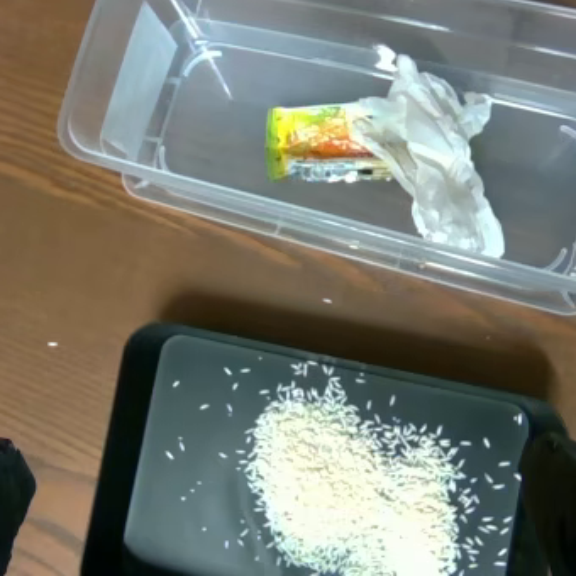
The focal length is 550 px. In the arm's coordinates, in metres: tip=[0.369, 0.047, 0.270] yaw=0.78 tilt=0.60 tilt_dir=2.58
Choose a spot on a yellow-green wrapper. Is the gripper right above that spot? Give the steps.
Yellow-green wrapper: at (315, 143)
Spot straight below the gripper: (331, 374)
Gap right in the picture ~ -0.007 m
Gap up in the picture ~ 0.149 m
Picture right, in the arm's axes = (cos(yaw), sin(yaw)) = (cos(0.78), sin(0.78)) = (0.711, 0.703)
Picture up, in the arm's axes = (-sin(yaw), cos(yaw)) = (-0.703, 0.711)
Move = gap right * picture right + gap up * picture up = -0.007 * (0.711, 0.703) + 0.149 * (-0.703, 0.711) = (-0.110, 0.101) m
New position = tip + move = (0.369, 0.047) + (-0.110, 0.101) = (0.259, 0.148) m
Length of the move = sqrt((-0.110)**2 + 0.101**2) = 0.149 m
Lined up (within 0.02 m)? 0.149 >= 0.02, so no
